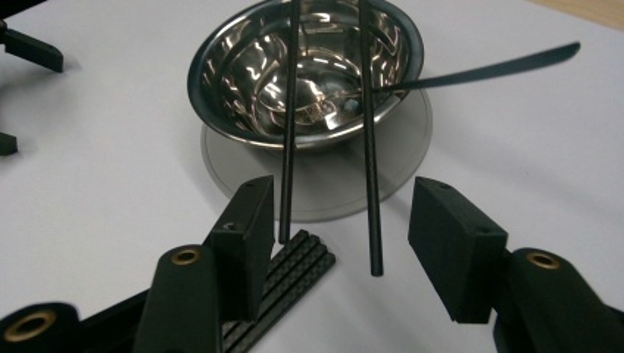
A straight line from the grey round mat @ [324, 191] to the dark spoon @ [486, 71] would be 104mm long.
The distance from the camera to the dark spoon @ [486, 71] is 124mm.
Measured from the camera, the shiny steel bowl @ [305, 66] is 234mm away.
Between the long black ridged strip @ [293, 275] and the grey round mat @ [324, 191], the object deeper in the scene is the grey round mat.
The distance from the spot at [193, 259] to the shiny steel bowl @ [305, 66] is 196mm.
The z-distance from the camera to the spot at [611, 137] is 189mm.
